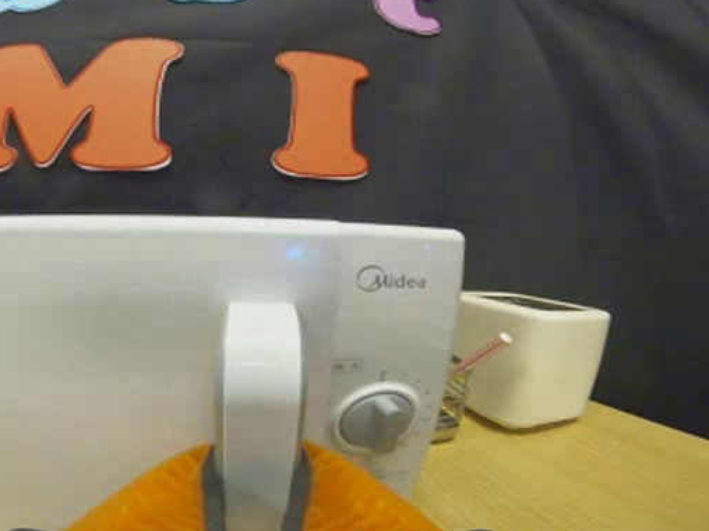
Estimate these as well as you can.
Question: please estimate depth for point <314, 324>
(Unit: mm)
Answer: Approximately 144 millimetres.

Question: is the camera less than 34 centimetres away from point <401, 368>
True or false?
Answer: True.

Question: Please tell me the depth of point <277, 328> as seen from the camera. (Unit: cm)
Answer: Approximately 12.7 centimetres.

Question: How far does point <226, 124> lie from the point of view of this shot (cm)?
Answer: Approximately 59.3 centimetres.

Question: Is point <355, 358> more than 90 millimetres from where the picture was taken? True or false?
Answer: True.

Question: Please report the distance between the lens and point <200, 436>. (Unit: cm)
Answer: Approximately 13.8 centimetres.

